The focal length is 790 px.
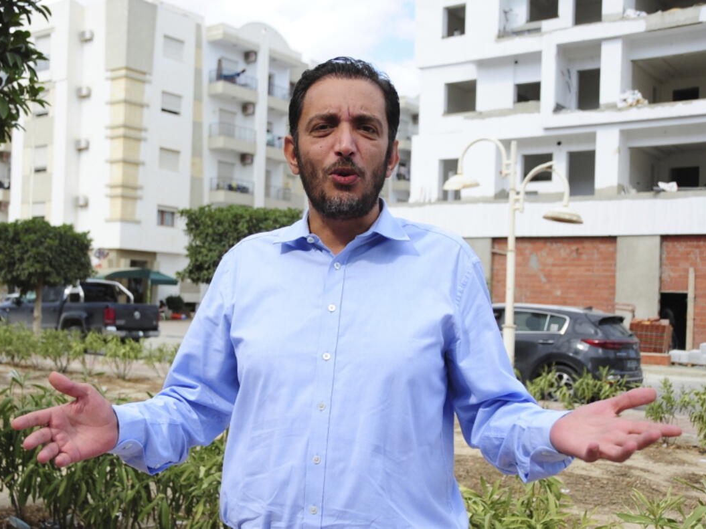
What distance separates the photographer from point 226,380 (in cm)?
231

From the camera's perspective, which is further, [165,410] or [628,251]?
[628,251]

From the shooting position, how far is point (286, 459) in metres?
2.00

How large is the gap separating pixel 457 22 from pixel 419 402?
3078cm

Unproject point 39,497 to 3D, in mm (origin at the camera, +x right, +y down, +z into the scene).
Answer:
(-1839, 1368, 4598)

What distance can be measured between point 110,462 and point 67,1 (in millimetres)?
41980

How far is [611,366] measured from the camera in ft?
39.6

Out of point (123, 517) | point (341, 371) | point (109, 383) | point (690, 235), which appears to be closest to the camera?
point (341, 371)

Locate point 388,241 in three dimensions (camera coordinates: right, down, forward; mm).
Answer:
(97, -64, 2185)

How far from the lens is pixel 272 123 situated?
1949 inches

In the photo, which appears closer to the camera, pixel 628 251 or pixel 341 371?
pixel 341 371

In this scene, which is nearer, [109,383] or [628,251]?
[109,383]

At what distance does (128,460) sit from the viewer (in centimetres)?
215

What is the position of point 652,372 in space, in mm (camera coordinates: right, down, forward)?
(7506, 2699, 20096)

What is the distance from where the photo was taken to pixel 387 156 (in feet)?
7.49

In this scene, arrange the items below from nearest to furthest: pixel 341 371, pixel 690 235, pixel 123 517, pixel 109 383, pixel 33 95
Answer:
pixel 341 371, pixel 123 517, pixel 33 95, pixel 109 383, pixel 690 235

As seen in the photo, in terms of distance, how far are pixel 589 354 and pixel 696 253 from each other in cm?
1399

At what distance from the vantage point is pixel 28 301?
2038 cm

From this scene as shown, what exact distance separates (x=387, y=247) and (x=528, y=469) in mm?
682

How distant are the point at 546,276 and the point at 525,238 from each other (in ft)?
5.01

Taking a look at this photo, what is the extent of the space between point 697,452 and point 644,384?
6900 mm

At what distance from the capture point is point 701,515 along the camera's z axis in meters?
3.21

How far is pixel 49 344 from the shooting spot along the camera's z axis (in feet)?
43.4
